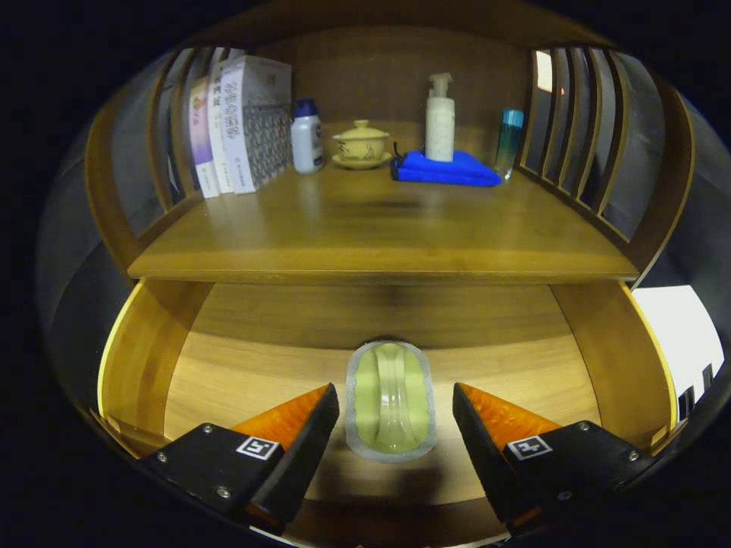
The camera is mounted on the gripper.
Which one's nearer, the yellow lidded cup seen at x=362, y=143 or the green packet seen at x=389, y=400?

Looks like the green packet.

